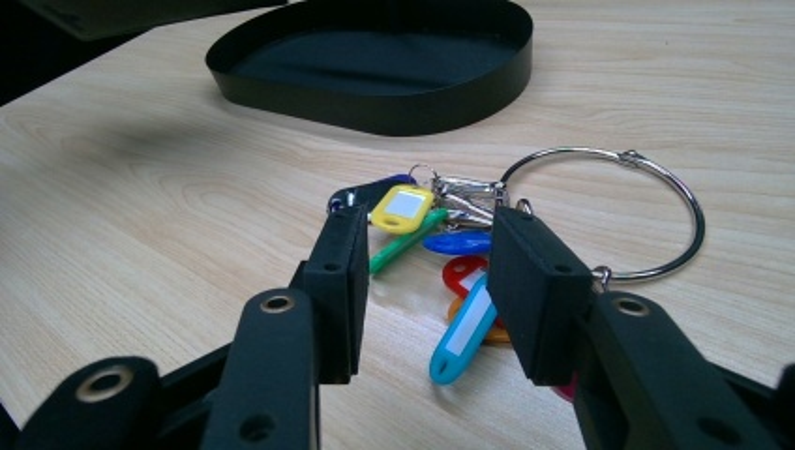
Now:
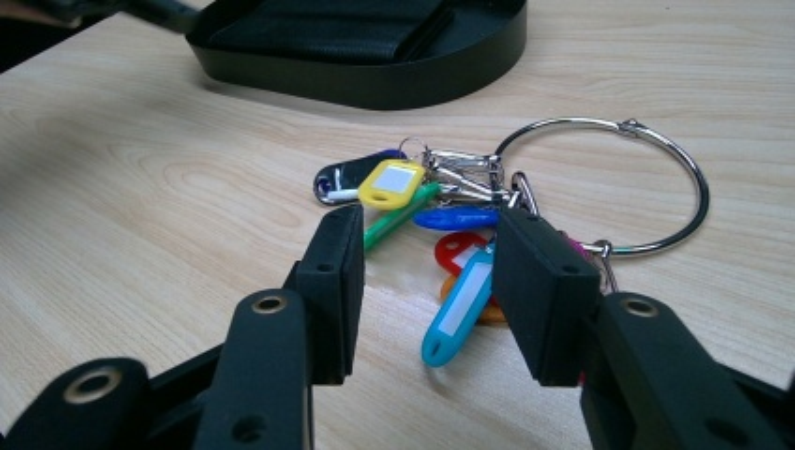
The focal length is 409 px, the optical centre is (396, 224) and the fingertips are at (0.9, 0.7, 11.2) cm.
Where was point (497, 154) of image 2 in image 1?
[503, 181]
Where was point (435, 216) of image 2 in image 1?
[444, 241]
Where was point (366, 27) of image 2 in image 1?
[381, 58]
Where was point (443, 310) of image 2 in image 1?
[450, 330]
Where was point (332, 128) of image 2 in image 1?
[345, 152]
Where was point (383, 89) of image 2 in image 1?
[395, 115]
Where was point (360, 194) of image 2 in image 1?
[373, 218]
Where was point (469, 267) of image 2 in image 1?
[476, 289]
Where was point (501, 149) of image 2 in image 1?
[506, 176]
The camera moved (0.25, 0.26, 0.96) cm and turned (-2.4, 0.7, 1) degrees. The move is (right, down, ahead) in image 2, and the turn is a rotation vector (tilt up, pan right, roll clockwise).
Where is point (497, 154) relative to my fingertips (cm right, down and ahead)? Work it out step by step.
In image 1: (503, 181)
Lens distortion: small
Corrected for the turn = (503, 181) rotated by (2.4, -0.7, -1) degrees = (497, 162)
Shift in y = 162 - 154 = 8 px, too small to triangulate
Depth by eye ≈ 19.8 cm
Right of the camera = (x - centre x) × depth / focal length = (497 - 396) × 19.8 / 409 = 4.9 cm
Down from the camera = (y - centre y) × depth / focal length = (154 - 224) × 19.8 / 409 = -3.4 cm
From the fingertips = (right, down, depth) - fingertips = (4.9, -3.4, 19.8) - (0.9, 0.7, 11.2) = (4.0, -4.1, 8.6) cm
Between the fingers? no
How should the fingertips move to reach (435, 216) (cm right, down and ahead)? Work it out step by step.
In image 1: (444, 241)
Lens distortion: small
Corrected for the turn = (444, 241) rotated by (2.4, -0.7, -1) degrees = (439, 223)
Shift in y = 223 - 216 = 7 px, too small to triangulate
Depth by eye ≈ 15.6 cm
Right of the camera = (x - centre x) × depth / focal length = (435 - 396) × 15.6 / 409 = 1.5 cm
Down from the camera = (y - centre y) × depth / focal length = (216 - 224) × 15.6 / 409 = -0.3 cm
From the fingertips = (right, down, depth) - fingertips = (1.5, -0.3, 15.6) - (0.9, 0.7, 11.2) = (0.6, -1.0, 4.4) cm
Between the fingers? no
